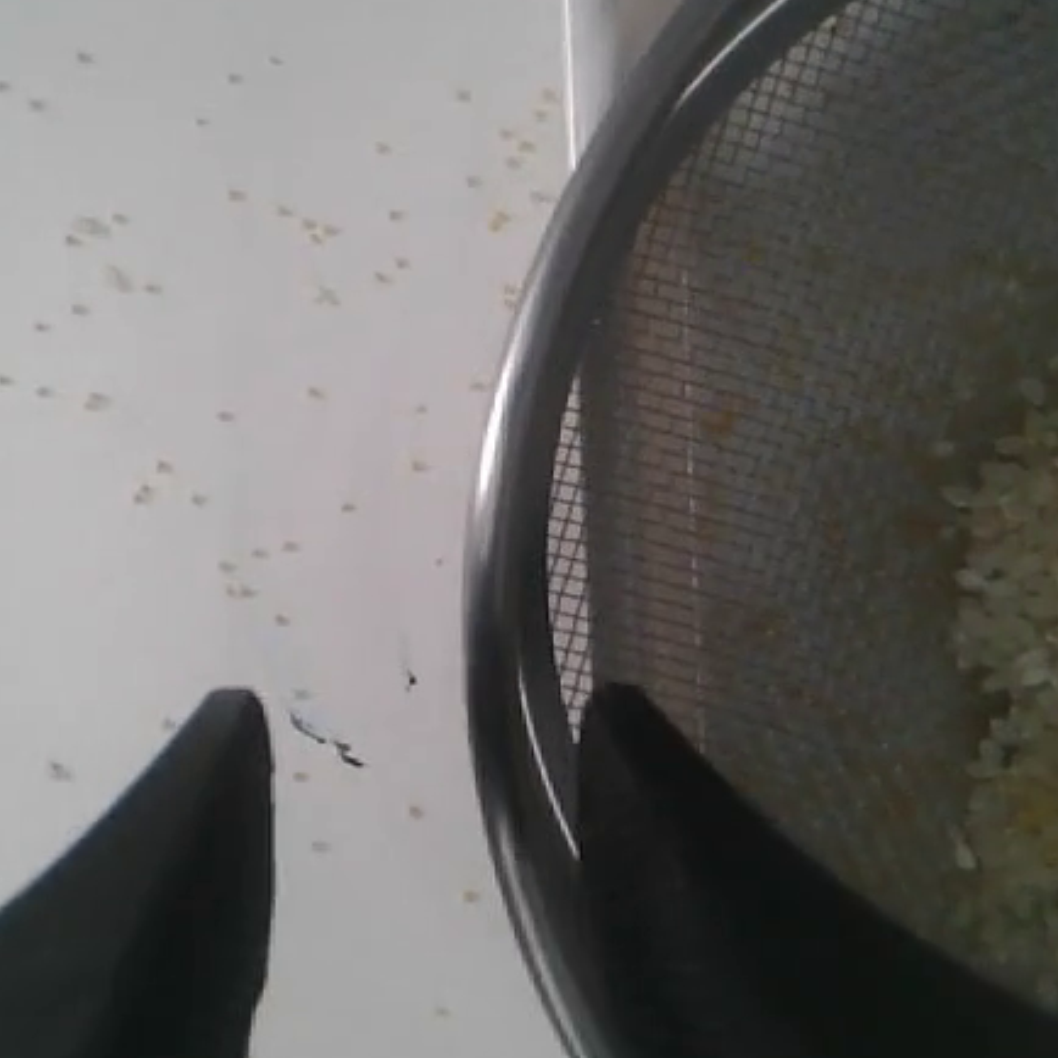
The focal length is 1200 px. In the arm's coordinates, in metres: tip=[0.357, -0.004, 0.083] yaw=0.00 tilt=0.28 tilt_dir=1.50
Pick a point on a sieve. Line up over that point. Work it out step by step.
Sieve: pixel (883, 181)
Spot straight below the gripper: (408, 622)
Error right in the picture: about 0.069 m
Error up in the picture: about 0.067 m
Picture right, in the arm's axes = (cos(yaw), sin(yaw)) = (cos(0.00), sin(0.00)) = (1.000, 0.000)
Picture up, in the arm's axes = (-sin(yaw), cos(yaw)) = (0.000, 1.000)
Move = error right * picture right + error up * picture up = 0.069 * (1.000, 0.000) + 0.067 * (0.000, 1.000) = (0.069, 0.067) m
New position = tip + move = (0.357, -0.004) + (0.069, 0.067) = (0.426, 0.063) m
Distance to move = sqrt(0.069^2 + 0.067^2) = 0.096 m
Lined up to begin with (within 0.02 m)? 0.096 >= 0.02, so no
